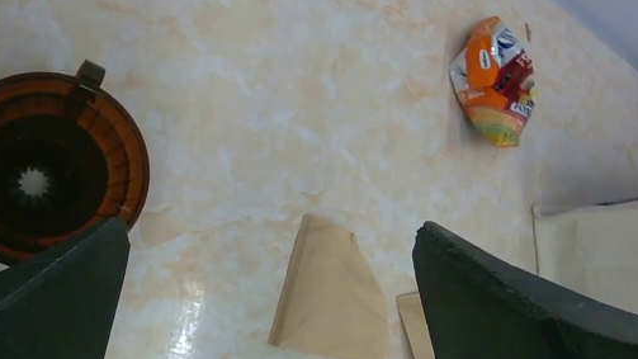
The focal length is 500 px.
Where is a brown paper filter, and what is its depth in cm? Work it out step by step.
Position in the image: (331, 308)
Endpoints: (325, 356), (355, 239)
Size in the image = sqrt((355 - 325)^2 + (356 - 239)^2) = 121 px
True size: about 10.4 cm
Depth = focal length * true size / size in the image = 500 * 10.4 / 121 = 43.0 cm
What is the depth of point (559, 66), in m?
0.69
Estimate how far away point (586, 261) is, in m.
0.57
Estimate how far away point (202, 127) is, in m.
0.40
